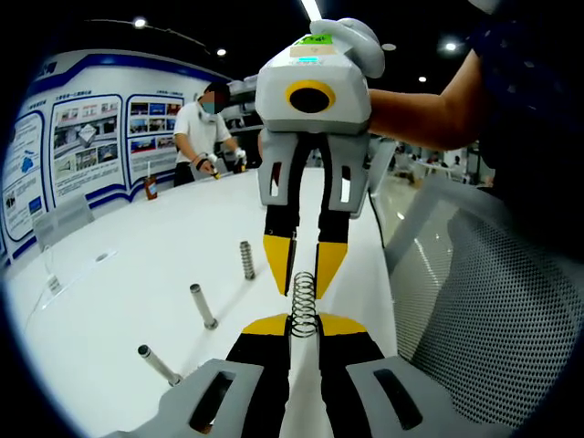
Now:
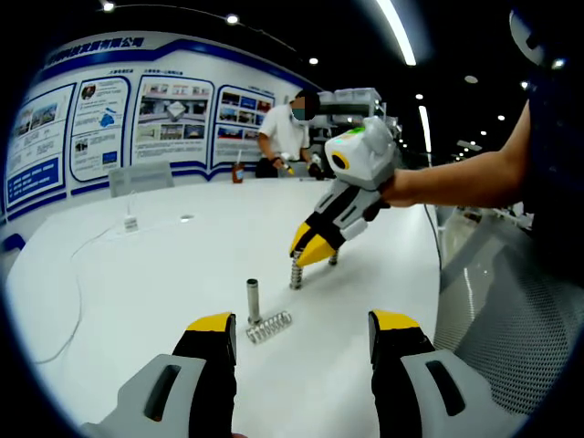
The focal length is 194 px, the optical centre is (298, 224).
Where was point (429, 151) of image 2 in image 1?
hidden
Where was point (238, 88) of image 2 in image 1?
[146, 96]
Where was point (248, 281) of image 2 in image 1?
[139, 349]
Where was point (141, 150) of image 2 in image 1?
[61, 187]
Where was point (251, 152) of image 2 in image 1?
[167, 160]
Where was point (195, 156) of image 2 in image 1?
[113, 179]
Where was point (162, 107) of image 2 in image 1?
[74, 134]
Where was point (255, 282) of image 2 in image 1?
[145, 350]
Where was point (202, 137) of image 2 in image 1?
[116, 156]
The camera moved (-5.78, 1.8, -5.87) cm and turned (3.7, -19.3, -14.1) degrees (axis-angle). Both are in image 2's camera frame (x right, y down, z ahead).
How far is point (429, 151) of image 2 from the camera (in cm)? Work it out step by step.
Match in image 1: hidden, so can't triangulate
Depth by eye ≈ 335.7 cm
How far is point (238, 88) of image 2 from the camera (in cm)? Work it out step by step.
Match in image 1: (146, 96)
Lens distortion: too large to triangulate
Depth by eye ≈ 201.4 cm
